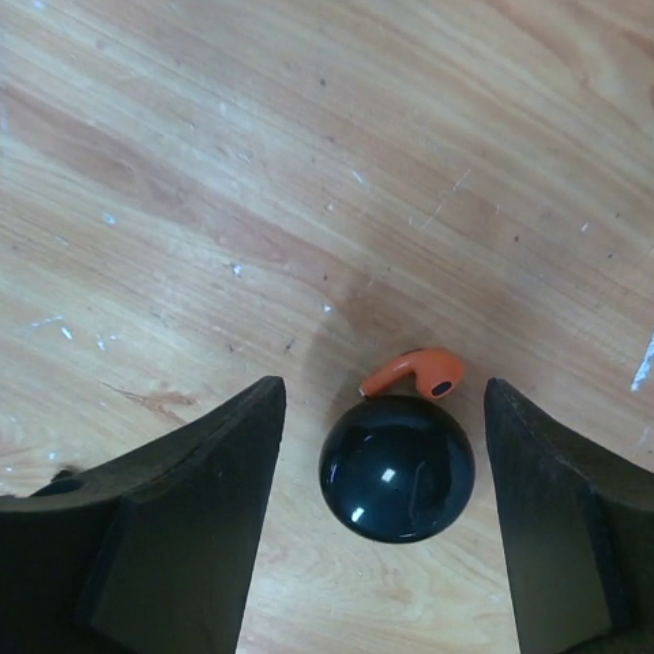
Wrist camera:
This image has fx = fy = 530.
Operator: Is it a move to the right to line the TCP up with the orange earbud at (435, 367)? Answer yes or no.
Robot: yes
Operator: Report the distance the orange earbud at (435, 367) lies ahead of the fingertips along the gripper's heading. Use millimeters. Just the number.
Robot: 12
